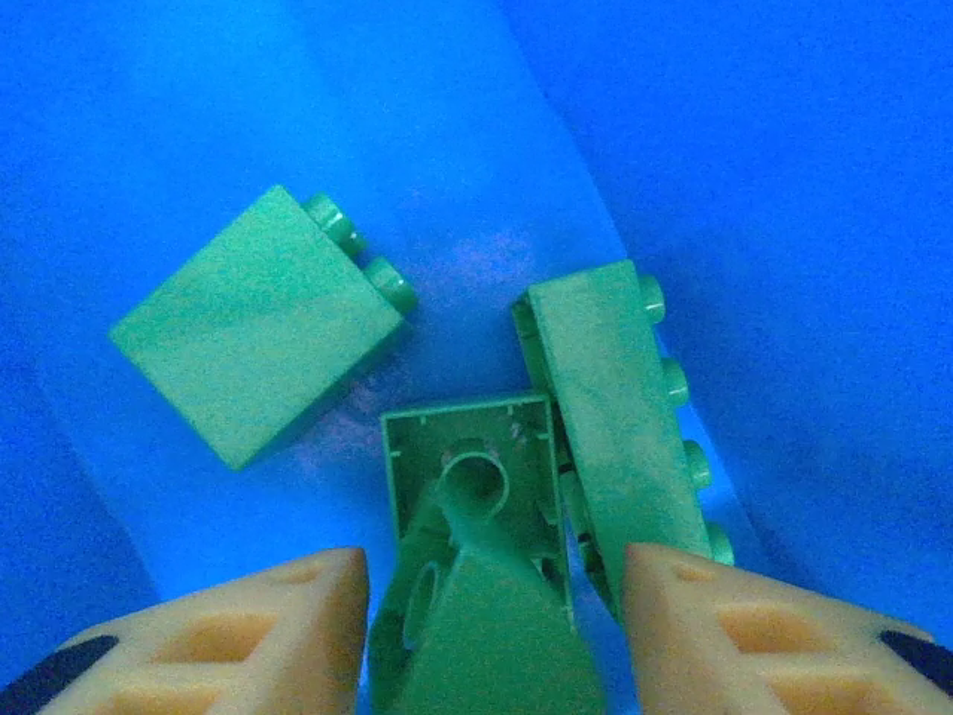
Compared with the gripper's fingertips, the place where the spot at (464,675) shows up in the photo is lower.
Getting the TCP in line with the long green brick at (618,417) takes 2.2 cm right and 1.9 cm up.
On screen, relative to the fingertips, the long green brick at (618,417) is higher.
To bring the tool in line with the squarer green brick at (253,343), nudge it left.
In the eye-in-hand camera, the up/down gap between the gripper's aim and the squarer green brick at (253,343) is 3.2 cm up.
